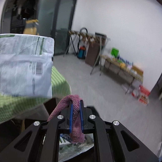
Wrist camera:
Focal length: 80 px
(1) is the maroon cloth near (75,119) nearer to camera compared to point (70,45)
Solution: yep
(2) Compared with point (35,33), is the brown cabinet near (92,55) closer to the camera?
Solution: nope
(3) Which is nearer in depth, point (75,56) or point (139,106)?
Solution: point (139,106)
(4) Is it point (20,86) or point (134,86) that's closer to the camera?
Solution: point (20,86)
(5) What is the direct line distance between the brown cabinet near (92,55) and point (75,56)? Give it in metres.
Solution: about 0.83 metres
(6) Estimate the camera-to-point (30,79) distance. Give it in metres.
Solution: about 0.11 metres
